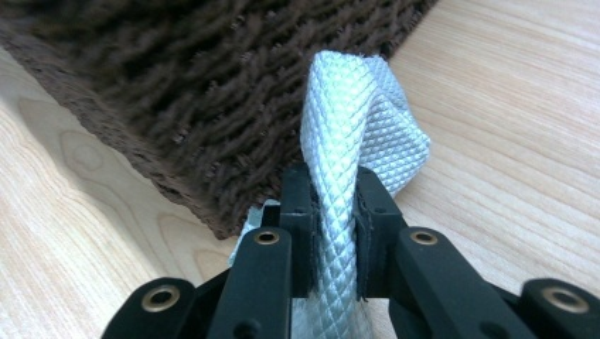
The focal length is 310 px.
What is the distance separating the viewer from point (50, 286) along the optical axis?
0.140m

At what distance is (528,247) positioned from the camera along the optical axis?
12.1 centimetres

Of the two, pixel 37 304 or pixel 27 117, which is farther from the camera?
pixel 27 117

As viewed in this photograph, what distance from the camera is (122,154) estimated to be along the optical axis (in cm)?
17.3

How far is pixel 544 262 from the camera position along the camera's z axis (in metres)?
0.118

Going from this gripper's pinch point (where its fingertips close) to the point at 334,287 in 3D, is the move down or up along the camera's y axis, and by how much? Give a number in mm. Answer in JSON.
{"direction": "down", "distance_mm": 24}

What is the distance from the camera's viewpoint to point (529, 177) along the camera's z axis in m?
0.134

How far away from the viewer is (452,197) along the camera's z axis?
5.32 inches

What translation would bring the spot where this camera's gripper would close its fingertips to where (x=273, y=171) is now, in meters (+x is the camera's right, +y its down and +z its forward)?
(-0.020, -0.006, 0.019)

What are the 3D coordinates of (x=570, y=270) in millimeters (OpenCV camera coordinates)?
(102, 38, 115)

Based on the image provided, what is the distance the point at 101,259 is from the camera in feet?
0.470

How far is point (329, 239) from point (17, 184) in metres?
0.191

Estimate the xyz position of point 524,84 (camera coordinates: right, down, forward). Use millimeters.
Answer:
(117, -44, 159)

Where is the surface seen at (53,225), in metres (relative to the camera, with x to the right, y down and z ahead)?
(-0.126, 0.029, 0.156)

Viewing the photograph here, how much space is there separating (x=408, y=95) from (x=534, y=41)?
0.081 meters

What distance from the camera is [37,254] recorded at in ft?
0.489

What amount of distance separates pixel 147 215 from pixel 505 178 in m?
0.168

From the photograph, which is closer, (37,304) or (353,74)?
(353,74)

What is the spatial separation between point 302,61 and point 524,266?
0.385 feet

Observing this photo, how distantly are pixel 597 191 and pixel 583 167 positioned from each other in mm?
12

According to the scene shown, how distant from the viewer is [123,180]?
6.46 inches

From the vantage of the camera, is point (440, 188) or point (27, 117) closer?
point (440, 188)

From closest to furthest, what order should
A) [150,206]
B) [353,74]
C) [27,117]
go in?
[353,74], [150,206], [27,117]

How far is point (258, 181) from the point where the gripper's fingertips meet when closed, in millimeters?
32

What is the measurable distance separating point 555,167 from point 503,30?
0.306ft

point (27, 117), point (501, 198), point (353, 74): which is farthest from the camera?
point (27, 117)

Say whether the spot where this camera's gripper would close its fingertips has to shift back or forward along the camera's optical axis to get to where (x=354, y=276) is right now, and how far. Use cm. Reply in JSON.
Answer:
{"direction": "back", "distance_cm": 3.2}
